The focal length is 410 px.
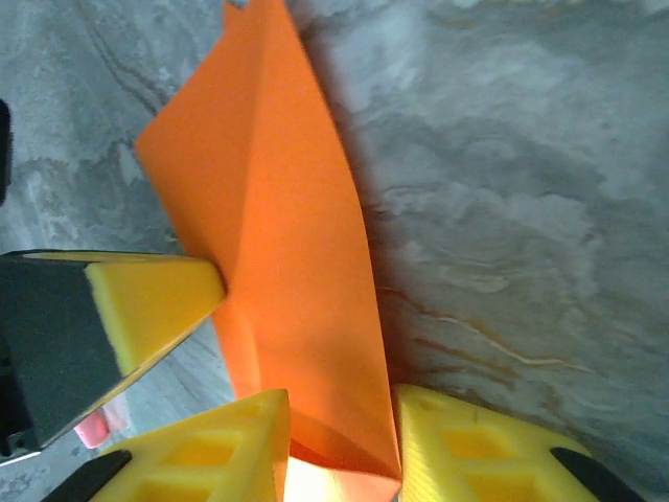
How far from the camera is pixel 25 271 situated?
116 millimetres

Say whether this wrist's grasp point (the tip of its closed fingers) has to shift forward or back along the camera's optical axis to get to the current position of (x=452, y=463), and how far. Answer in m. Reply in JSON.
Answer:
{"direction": "back", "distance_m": 0.033}

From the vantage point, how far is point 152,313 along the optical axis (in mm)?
124

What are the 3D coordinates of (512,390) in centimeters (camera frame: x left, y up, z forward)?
(-3.4, -2.7, 7.8)

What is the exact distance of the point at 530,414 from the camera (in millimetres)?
77

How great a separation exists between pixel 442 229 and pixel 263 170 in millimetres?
50

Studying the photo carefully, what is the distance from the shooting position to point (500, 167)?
67mm

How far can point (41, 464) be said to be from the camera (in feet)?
1.91

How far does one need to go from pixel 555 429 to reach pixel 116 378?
11.3 centimetres

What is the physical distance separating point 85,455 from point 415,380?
0.71m

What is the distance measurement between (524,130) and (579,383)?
43 mm

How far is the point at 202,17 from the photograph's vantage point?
10.8 cm

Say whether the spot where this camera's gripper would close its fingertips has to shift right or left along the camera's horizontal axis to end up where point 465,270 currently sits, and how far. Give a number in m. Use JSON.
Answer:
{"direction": "right", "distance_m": 0.023}

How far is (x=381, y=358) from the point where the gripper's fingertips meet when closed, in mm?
14

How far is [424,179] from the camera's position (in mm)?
77

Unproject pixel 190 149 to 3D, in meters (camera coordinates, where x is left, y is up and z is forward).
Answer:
(0.045, 0.032, 0.126)

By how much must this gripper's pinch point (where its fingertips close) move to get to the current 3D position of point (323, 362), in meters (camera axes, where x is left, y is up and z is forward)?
(0.004, 0.005, 0.018)

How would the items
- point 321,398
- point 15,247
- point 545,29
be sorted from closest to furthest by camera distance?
1. point 545,29
2. point 321,398
3. point 15,247

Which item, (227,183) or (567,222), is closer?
(567,222)

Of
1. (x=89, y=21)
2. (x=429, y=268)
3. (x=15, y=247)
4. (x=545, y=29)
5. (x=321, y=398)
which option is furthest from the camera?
(x=15, y=247)

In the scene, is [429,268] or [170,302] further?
[170,302]

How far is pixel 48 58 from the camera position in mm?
199

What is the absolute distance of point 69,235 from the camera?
0.925 feet

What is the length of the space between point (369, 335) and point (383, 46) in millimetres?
62

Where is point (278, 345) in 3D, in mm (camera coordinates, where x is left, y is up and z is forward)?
(18, -29, 125)

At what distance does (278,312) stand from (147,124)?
0.09 m

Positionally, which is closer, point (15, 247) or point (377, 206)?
point (377, 206)
